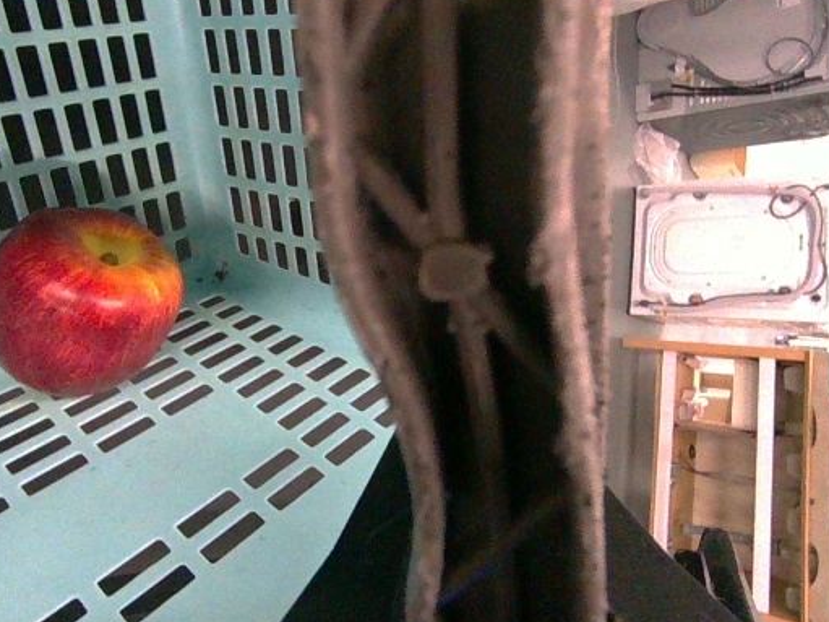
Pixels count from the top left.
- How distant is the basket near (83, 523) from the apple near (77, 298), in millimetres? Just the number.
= 82
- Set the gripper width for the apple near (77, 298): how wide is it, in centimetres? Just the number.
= 7.2
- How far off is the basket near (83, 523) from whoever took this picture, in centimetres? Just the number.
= 23.4
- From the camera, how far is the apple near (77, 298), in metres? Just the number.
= 0.240
